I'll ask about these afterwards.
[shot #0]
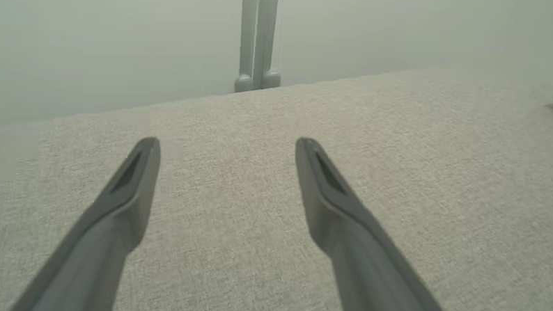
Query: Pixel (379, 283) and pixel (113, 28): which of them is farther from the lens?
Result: pixel (113, 28)
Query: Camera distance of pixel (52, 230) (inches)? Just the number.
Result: 8.2
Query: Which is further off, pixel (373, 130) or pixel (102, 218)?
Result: pixel (373, 130)
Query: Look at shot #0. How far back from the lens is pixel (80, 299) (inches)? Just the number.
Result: 2.3
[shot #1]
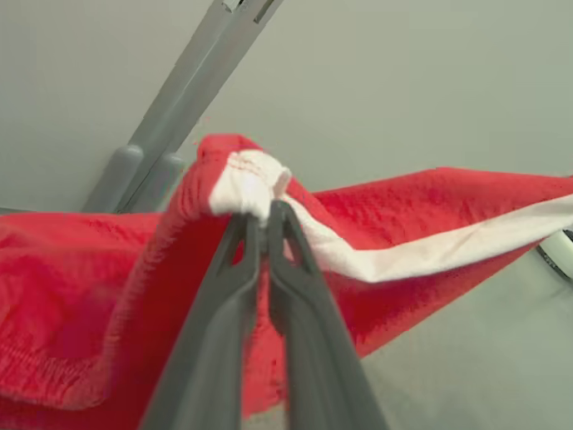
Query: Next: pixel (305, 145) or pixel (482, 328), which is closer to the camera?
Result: pixel (482, 328)
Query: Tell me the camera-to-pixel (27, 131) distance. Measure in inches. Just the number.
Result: 18.5
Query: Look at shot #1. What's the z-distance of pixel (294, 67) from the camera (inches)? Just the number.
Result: 22.6
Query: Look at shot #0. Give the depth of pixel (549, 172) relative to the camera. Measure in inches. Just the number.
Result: 12.8
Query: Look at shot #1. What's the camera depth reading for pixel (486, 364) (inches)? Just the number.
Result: 19.4
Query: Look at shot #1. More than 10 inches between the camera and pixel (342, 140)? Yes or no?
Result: Yes
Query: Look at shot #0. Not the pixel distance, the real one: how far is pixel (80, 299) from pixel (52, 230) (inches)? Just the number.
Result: 7.5
